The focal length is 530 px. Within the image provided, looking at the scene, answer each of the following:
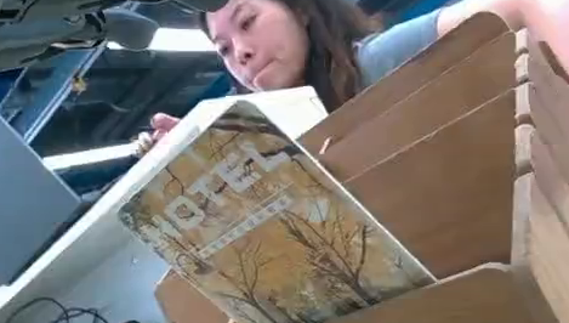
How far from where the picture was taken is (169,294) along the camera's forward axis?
0.231 m

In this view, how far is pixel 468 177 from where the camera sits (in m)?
0.166

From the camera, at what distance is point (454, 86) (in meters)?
0.203

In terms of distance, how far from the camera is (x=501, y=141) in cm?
16.1

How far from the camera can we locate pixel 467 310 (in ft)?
0.324

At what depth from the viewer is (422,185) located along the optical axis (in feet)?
0.564

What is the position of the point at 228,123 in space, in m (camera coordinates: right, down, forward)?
(-0.011, -0.007, 0.099)

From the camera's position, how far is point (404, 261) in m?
0.106

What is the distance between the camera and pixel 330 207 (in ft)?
0.339

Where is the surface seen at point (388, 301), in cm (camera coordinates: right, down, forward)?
(2.1, 2.8, 10.8)
